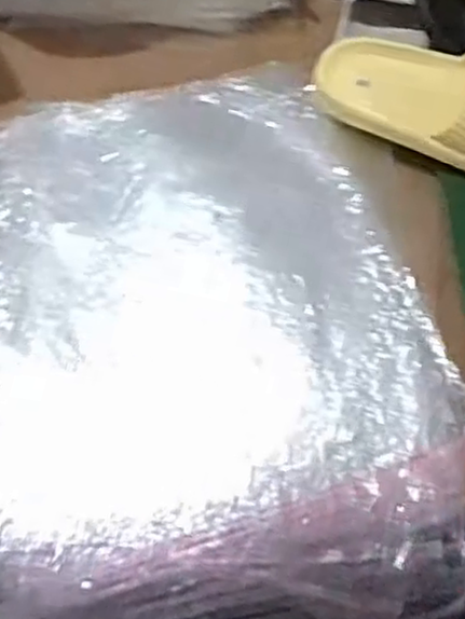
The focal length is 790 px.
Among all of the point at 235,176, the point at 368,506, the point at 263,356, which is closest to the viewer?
the point at 368,506

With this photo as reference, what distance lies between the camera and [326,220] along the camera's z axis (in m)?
0.612

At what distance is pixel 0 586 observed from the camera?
504mm

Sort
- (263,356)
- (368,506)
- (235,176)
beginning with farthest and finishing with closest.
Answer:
1. (235,176)
2. (263,356)
3. (368,506)

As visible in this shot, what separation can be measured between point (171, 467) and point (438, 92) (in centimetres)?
38.0

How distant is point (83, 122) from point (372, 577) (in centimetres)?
44.0

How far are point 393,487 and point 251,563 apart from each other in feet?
0.334

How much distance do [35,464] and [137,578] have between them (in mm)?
102

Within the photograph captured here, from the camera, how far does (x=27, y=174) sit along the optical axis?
66.4 centimetres

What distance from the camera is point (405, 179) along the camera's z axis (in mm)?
638

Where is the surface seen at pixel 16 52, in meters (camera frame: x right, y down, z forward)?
(-0.209, -0.252, 0.763)

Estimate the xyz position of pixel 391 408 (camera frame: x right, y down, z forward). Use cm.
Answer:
(10.9, 6.6, 53.6)

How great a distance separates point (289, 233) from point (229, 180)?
0.074 m

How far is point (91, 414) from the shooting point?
55.7cm

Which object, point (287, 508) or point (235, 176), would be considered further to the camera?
point (235, 176)

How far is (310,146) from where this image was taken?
2.129ft

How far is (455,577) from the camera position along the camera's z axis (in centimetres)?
51.7

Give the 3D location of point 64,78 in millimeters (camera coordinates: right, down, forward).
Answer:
(-164, -228, 767)

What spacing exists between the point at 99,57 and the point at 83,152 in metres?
0.153

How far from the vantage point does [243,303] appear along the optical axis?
590 millimetres

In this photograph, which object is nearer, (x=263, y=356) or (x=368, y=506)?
(x=368, y=506)

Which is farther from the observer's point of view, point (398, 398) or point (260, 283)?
point (260, 283)

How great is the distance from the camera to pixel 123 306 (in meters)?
0.597
